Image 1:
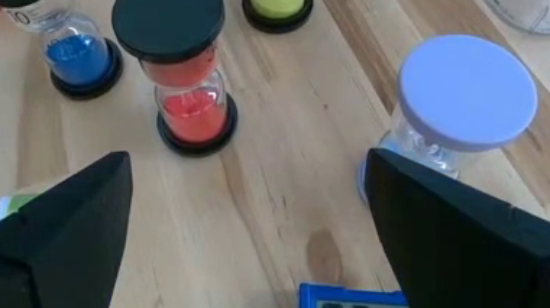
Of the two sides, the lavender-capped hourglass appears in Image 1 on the right.
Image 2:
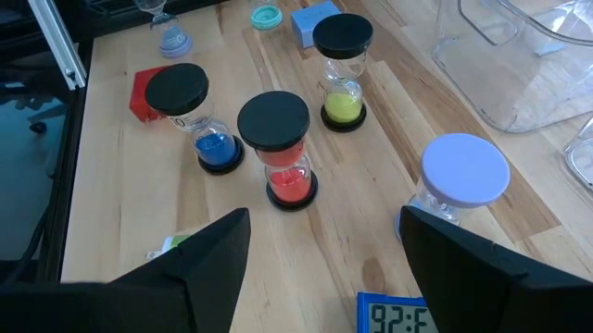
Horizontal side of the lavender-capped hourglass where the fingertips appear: left
